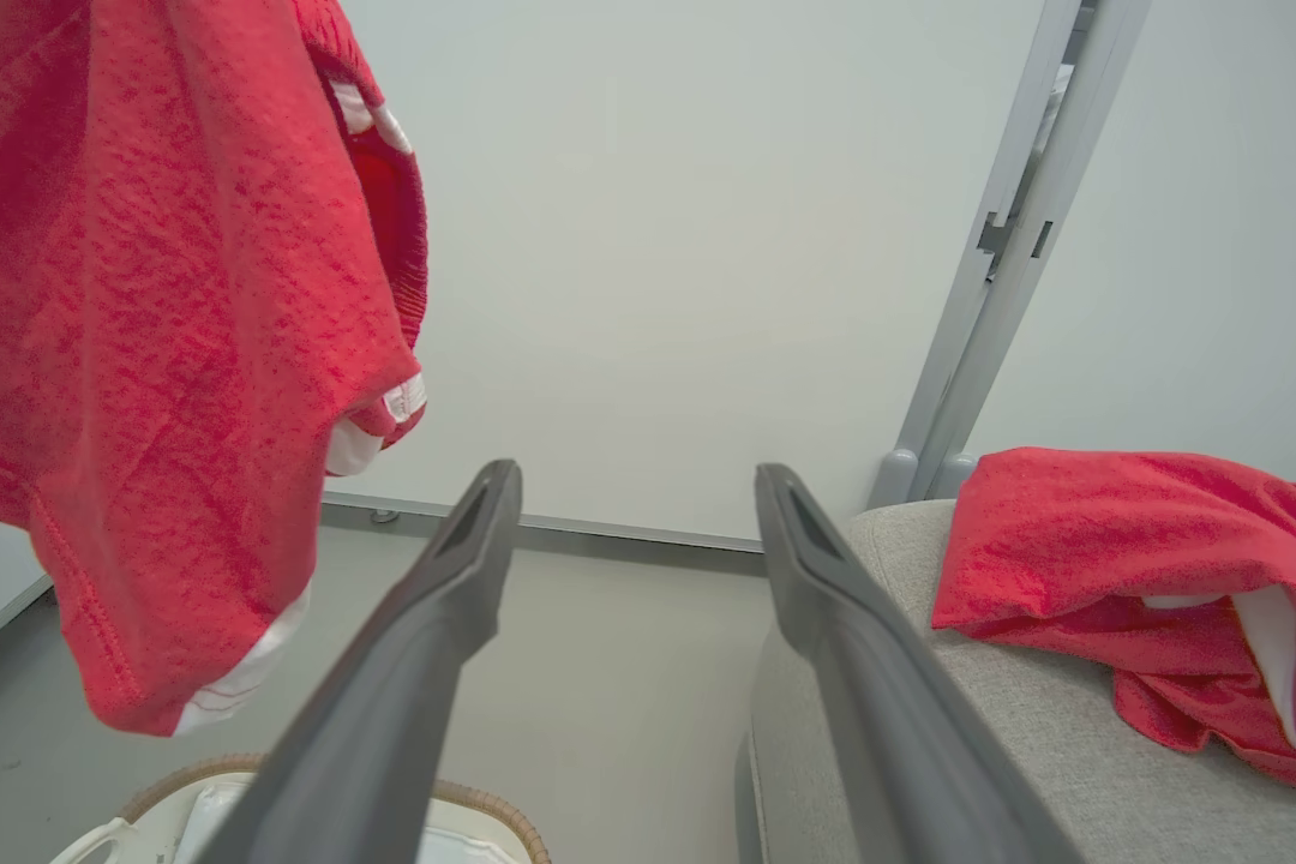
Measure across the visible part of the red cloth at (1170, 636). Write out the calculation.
Actual size ≈ 12.4 cm
Opposite edges: (1142, 732), (1223, 461)
Size in the image = √((1223 − 1142)² + (732 − 461)²) = 283 px
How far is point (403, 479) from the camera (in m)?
0.768
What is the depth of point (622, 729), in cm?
60.6
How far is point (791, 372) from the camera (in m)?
0.645
